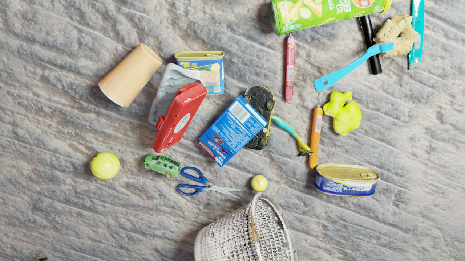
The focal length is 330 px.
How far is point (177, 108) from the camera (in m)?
0.640
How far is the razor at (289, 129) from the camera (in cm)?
77.1
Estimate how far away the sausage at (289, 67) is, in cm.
71.7
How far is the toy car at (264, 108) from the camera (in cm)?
74.3
